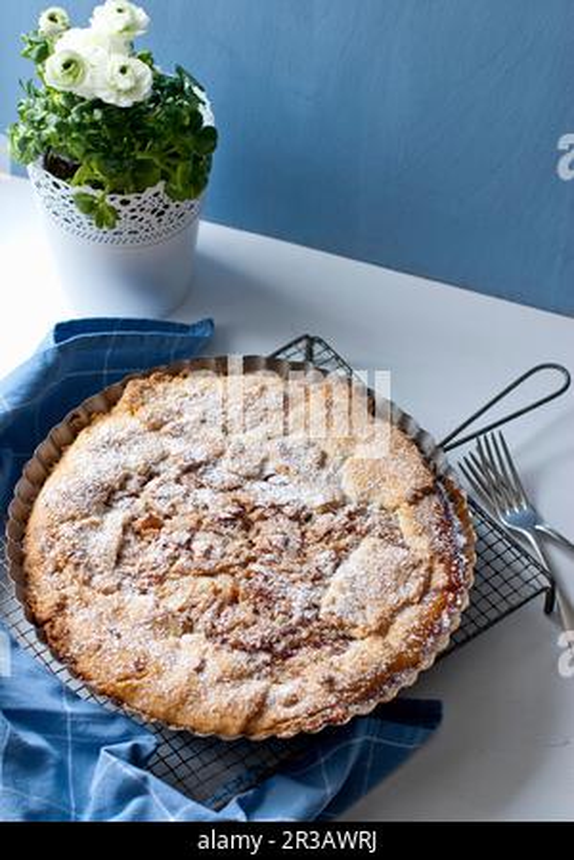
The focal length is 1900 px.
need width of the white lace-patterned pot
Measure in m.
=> 0.12
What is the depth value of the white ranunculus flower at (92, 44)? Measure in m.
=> 1.28
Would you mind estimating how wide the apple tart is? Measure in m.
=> 0.29
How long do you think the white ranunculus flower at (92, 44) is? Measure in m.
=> 0.05
